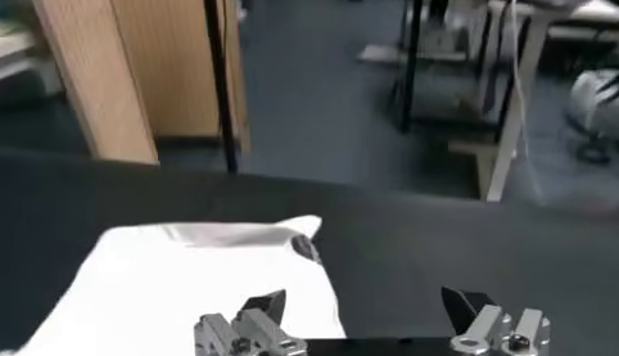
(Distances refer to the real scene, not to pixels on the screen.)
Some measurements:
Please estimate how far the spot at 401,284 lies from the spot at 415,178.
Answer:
1.6 m
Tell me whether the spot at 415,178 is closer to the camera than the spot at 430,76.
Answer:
yes
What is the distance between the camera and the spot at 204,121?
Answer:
2.0 m
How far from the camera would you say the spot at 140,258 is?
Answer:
0.3 m
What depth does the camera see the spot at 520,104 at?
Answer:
1.3 m
